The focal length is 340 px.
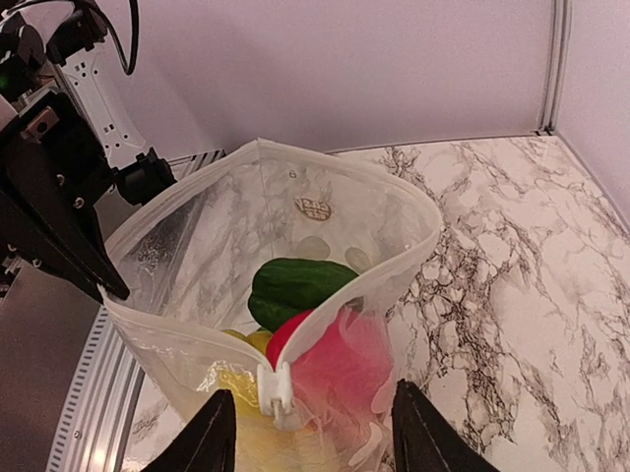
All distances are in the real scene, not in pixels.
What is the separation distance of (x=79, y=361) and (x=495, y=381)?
1.816 ft

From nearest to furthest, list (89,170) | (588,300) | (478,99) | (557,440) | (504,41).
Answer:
(89,170), (557,440), (588,300), (504,41), (478,99)

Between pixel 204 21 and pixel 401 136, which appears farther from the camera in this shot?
pixel 401 136

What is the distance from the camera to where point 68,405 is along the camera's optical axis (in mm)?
357

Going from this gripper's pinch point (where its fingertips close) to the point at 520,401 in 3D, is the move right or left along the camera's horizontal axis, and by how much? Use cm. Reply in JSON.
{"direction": "right", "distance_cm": 21.3}

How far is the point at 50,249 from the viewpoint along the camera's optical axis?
0.11m

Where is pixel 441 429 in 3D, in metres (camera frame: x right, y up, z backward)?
(0.032, -0.046, -0.067)

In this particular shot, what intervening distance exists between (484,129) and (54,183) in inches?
29.43

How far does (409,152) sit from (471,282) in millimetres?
290

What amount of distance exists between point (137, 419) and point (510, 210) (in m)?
0.58

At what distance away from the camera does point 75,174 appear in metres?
0.15

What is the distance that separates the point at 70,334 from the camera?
449mm

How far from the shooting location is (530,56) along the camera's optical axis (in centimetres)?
51.4

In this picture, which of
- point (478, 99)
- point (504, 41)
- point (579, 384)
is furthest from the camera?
point (478, 99)

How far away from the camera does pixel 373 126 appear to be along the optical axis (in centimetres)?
66.9

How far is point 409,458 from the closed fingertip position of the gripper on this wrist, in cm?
3.4

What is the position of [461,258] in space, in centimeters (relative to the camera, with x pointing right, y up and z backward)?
(19.8, -3.1, -40.5)

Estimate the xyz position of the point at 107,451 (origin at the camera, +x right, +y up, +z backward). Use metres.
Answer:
(-0.245, -0.268, -0.307)

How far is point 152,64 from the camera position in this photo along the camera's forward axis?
1.943 feet

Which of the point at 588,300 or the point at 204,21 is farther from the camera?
the point at 204,21

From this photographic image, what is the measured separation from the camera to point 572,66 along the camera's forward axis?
0.46 m

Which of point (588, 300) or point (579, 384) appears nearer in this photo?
point (579, 384)

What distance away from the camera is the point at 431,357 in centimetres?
32.7

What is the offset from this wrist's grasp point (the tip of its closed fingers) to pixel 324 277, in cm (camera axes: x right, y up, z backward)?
(1.1, 2.1, -14.0)

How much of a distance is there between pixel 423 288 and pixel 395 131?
1.314 ft

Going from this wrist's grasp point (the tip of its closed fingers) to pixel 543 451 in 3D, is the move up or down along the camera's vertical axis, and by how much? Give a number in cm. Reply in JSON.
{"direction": "down", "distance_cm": 15.8}

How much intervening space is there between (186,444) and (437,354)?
0.32m
